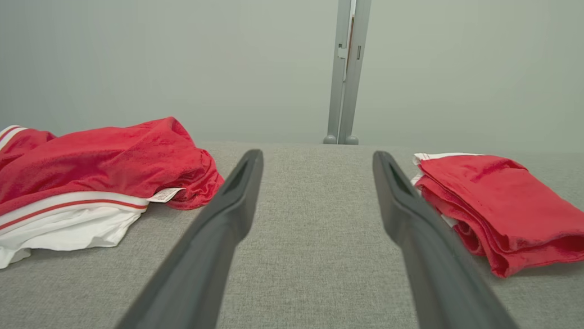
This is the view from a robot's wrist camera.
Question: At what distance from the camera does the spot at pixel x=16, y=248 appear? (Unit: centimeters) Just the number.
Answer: 27.1

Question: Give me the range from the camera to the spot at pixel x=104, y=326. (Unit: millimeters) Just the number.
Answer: 217

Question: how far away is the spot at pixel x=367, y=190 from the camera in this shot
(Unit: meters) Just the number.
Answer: 0.358

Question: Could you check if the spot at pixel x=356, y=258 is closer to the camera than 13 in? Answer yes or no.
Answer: yes

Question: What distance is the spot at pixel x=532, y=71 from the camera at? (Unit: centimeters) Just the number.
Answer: 73.5

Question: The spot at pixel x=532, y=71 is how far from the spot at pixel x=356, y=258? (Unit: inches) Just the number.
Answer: 34.7

